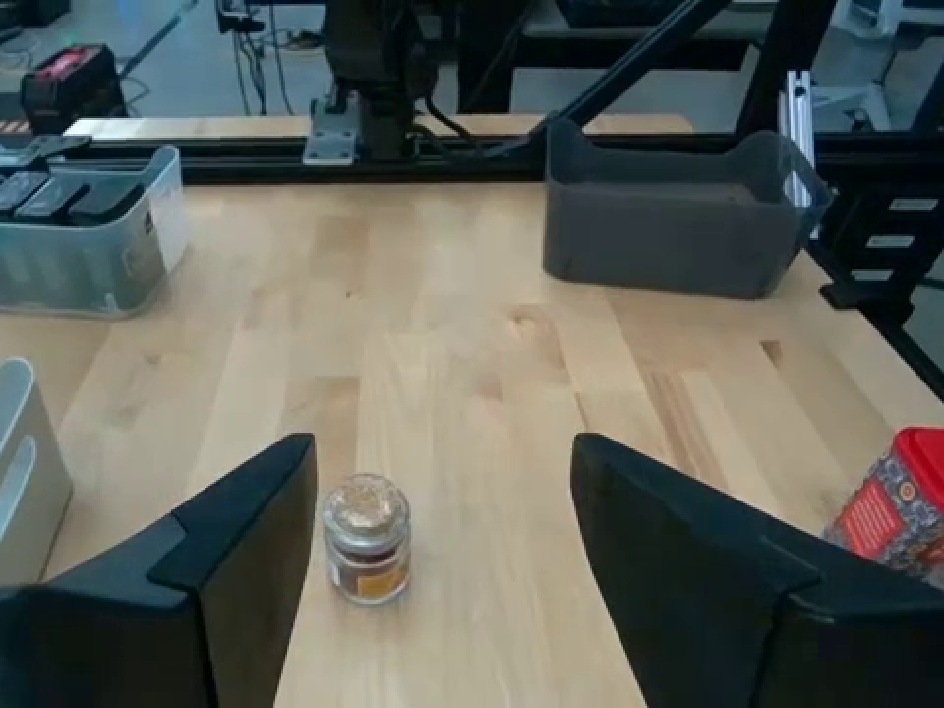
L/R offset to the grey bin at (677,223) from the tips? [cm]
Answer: right 20.1 cm
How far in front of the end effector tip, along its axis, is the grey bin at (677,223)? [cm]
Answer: 36.8 cm
